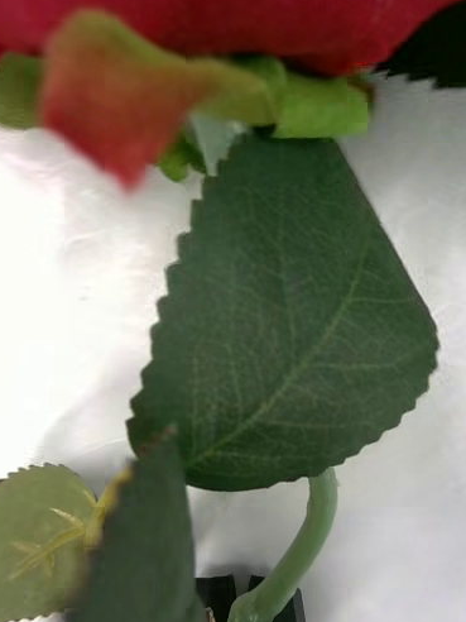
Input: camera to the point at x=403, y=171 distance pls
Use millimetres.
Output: 92 millimetres
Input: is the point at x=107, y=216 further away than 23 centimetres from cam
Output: no
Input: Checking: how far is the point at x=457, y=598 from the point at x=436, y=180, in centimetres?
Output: 8.6 centimetres
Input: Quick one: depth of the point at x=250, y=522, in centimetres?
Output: 10.1 centimetres
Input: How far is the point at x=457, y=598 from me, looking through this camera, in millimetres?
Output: 100 millimetres
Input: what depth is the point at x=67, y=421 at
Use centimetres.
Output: 10.2 centimetres
